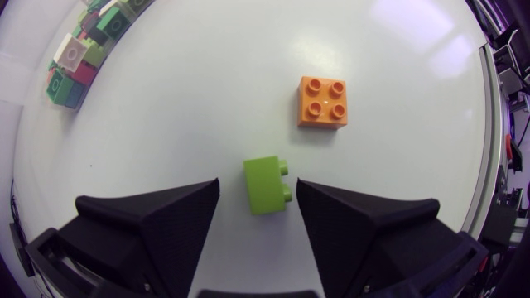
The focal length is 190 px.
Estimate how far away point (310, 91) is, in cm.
11.7
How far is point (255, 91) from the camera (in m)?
0.140
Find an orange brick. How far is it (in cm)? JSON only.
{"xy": [323, 104], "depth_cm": 11.7}
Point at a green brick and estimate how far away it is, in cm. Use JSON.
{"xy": [269, 193], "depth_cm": 10.0}
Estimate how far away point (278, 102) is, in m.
0.138
